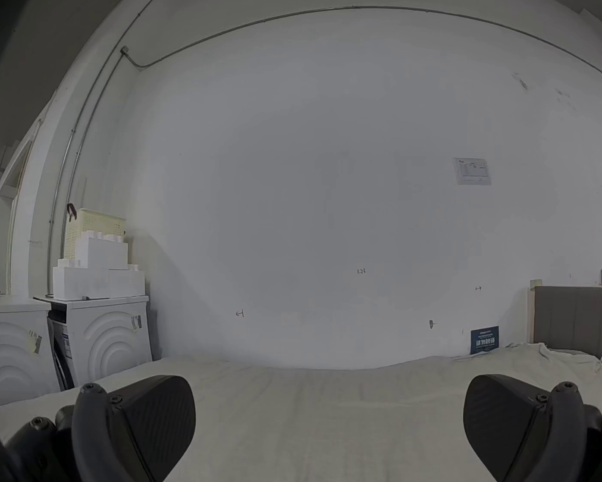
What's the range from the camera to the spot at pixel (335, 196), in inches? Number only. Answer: 48.2
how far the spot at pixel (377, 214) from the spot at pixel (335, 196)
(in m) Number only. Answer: 0.233
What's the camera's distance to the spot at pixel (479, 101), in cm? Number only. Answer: 112.3
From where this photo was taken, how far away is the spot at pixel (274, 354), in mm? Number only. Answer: 1167
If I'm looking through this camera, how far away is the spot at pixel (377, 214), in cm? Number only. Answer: 116.6
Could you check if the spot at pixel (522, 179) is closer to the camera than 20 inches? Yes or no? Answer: No
